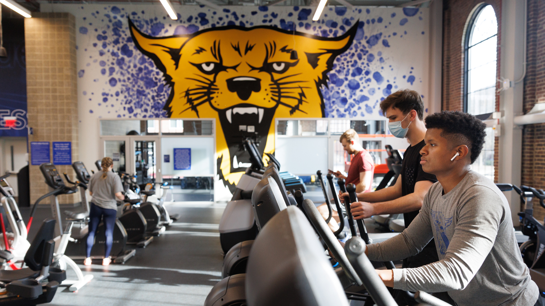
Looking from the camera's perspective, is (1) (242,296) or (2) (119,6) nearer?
(1) (242,296)

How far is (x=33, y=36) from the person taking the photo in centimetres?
778

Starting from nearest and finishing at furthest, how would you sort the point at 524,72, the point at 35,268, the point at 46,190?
the point at 35,268
the point at 524,72
the point at 46,190

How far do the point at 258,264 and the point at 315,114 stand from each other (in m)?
7.92

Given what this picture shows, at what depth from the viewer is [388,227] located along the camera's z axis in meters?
5.50

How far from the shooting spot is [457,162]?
125 cm

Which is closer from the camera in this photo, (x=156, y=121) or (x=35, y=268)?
(x=35, y=268)

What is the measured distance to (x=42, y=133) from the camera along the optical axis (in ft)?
25.9

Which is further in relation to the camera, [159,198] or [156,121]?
[156,121]

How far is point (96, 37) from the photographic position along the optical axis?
814 centimetres

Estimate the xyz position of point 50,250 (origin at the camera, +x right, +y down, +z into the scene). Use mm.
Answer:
(-1822, 797, 2582)

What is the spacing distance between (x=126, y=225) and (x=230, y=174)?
3842 millimetres

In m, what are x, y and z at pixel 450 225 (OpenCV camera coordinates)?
(0.67, 0.28, 1.19)

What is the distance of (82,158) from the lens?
8219 millimetres

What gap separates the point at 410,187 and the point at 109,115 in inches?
319

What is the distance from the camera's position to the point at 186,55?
8.24 meters

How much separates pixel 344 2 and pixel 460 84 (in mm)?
3326

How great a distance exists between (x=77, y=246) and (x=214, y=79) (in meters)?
5.23

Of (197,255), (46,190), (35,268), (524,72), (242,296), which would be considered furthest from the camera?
(46,190)

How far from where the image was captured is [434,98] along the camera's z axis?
8.12m

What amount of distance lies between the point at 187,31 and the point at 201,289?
6.95m

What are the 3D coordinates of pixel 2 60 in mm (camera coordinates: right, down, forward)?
(-6971, -2385, 8125)

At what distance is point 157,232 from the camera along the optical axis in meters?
5.24
